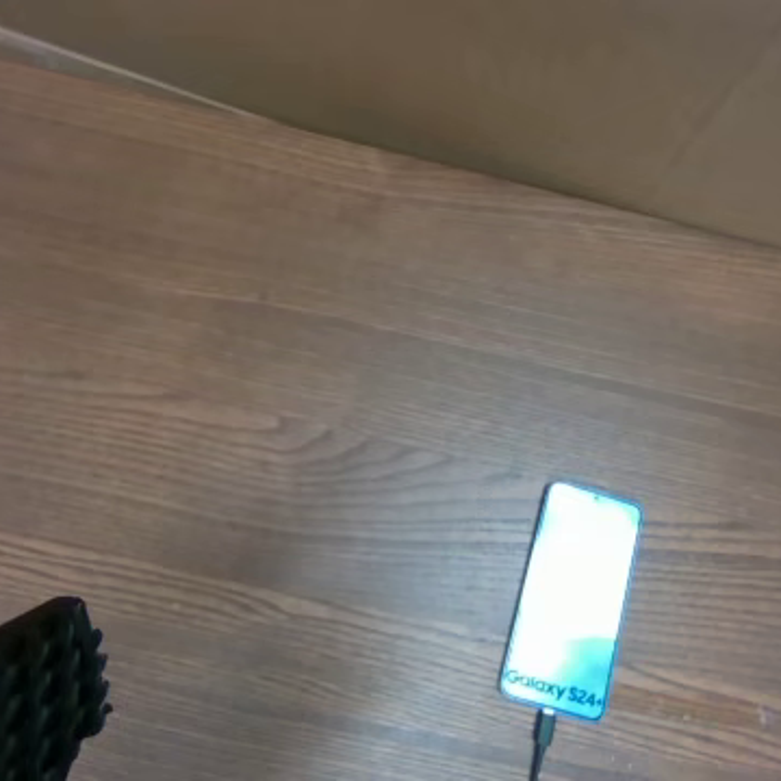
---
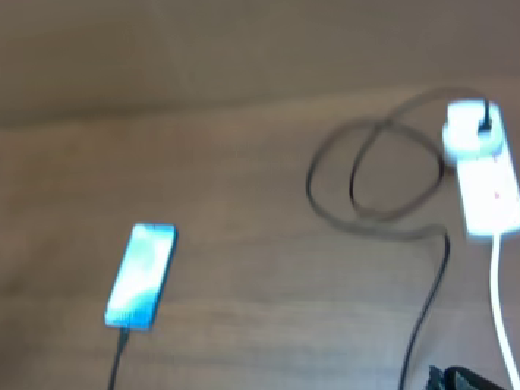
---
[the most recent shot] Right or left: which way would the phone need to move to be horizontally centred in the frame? Right
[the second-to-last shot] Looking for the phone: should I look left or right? Right
